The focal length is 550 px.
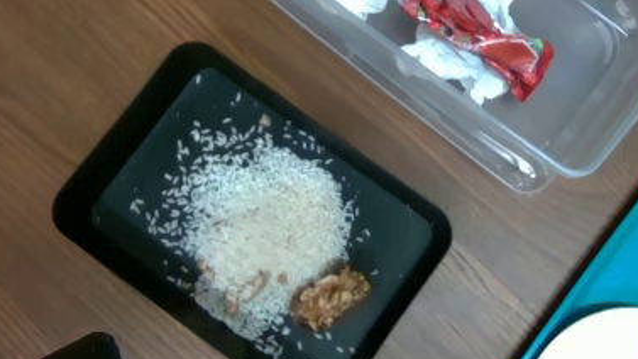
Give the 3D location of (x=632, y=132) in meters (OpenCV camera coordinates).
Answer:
(0.276, -0.041, 0.453)

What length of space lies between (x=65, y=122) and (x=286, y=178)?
19.4cm

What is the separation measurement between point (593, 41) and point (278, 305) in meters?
0.356

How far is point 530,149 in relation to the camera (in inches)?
14.57

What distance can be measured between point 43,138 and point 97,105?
52mm

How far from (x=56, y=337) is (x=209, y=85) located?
0.239m

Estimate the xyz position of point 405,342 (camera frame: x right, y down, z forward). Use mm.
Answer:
(72, 134, 449)

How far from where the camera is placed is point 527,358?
1.420 feet

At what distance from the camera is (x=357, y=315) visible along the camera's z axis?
453 mm

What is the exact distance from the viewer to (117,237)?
0.480 meters

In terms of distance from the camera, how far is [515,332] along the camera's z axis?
44.3cm

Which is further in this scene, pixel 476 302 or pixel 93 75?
pixel 93 75

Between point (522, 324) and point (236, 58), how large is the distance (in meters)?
0.332

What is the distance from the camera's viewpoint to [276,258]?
0.464 meters

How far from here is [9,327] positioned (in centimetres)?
47.8

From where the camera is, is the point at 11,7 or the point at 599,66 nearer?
the point at 599,66

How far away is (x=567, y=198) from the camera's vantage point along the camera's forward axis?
0.451 meters

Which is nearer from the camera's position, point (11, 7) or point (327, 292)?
point (327, 292)

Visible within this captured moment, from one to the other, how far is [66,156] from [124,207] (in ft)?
0.216

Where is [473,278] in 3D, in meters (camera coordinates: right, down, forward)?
(0.130, 0.083, 0.450)

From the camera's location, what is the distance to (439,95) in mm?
436
